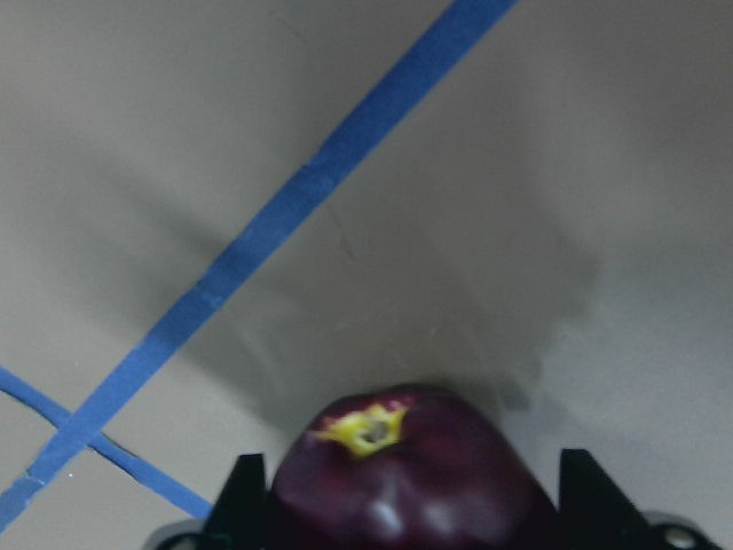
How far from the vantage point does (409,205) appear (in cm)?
13.7

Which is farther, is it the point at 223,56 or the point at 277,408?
the point at 277,408

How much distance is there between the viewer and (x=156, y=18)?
119 mm

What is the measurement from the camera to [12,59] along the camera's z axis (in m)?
0.124

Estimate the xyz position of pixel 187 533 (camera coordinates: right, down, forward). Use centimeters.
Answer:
(-3.6, 5.1, 10.6)

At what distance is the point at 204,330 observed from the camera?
0.159 m

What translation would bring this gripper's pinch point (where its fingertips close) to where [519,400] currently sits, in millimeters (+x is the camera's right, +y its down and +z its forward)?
(33, -20, 2)

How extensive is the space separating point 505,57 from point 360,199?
4.8cm

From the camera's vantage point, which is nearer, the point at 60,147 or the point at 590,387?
the point at 60,147

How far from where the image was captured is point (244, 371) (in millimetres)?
164

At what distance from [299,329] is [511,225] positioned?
0.066m

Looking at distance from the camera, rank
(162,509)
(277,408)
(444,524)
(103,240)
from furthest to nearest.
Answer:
(162,509) → (277,408) → (103,240) → (444,524)

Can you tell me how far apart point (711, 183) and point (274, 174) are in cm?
11.0

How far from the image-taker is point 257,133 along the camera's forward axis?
0.130 m

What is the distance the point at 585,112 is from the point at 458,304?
5.8cm

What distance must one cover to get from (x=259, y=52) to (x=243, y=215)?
0.041m

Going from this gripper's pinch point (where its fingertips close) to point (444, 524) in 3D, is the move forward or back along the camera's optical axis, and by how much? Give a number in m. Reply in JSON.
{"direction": "back", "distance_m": 0.038}

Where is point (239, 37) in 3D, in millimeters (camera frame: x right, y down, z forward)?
(-29, -54, 121)

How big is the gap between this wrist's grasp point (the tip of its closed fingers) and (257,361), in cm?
5.6

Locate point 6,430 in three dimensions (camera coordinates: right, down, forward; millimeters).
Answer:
(-124, 52, 181)

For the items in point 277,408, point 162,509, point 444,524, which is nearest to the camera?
point 444,524

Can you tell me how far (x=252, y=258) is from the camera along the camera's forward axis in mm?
146

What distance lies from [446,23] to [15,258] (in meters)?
0.131

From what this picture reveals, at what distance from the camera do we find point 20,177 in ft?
0.454

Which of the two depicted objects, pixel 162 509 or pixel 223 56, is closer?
pixel 223 56

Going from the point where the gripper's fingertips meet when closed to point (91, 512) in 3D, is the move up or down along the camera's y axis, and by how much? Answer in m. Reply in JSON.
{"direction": "down", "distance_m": 0.030}

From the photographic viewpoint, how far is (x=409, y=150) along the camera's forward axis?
13.1 centimetres
